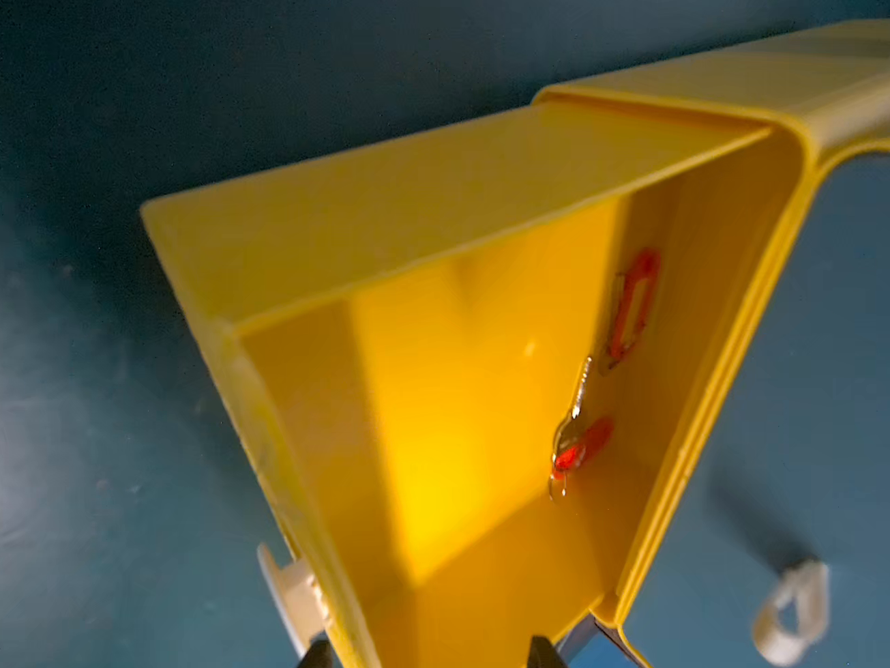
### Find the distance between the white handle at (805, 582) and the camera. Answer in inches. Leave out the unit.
4.4

